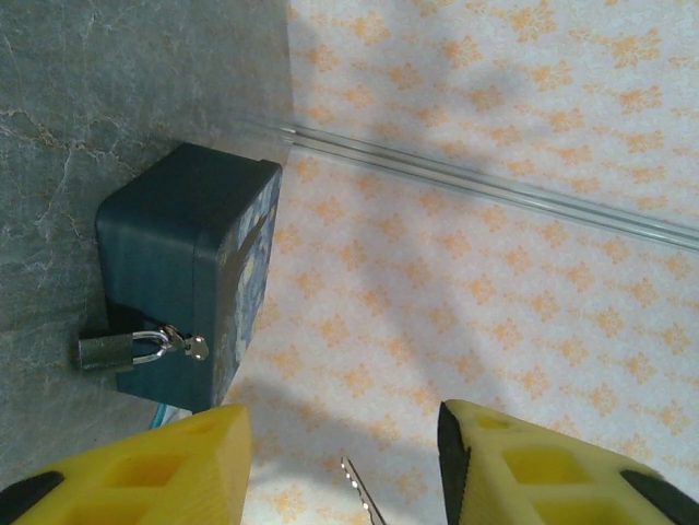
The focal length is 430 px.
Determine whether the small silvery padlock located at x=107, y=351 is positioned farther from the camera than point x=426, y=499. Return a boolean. False
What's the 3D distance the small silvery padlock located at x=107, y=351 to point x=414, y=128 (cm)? The distance is about 62.2 cm.
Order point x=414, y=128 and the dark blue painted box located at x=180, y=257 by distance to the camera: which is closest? I'd say the dark blue painted box located at x=180, y=257.
